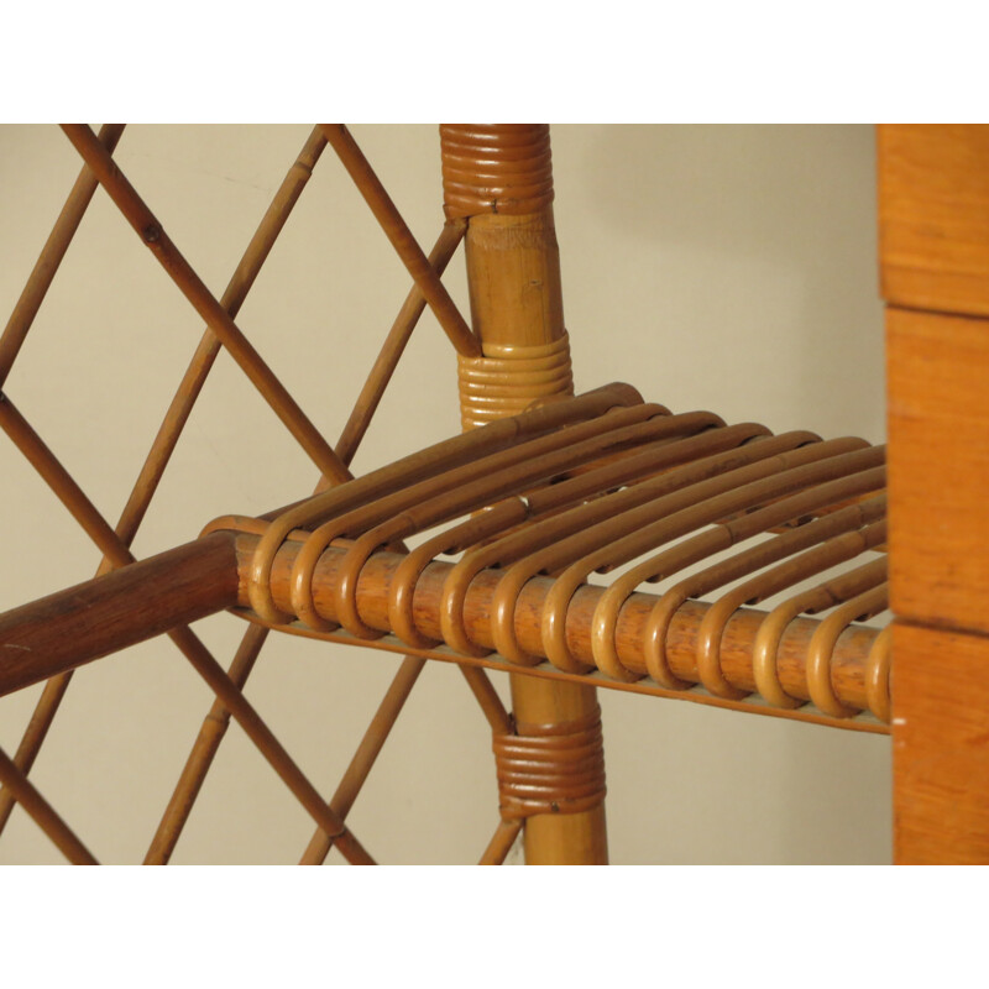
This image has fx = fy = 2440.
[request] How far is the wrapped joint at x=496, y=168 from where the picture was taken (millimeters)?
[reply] Roughly 696 millimetres.
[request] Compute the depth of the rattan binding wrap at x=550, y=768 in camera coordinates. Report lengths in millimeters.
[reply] I'd say 727 millimetres.
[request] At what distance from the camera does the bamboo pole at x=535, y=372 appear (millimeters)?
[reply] I'd estimate 705 millimetres.
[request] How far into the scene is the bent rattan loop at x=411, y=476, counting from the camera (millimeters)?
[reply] The depth is 633 millimetres.
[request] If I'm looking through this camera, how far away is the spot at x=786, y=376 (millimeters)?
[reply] Close to 956 millimetres.
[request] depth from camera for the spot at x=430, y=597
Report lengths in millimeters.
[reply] Roughly 571 millimetres from the viewpoint.
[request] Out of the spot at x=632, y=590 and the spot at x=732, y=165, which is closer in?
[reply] The spot at x=632, y=590, by the look of it.
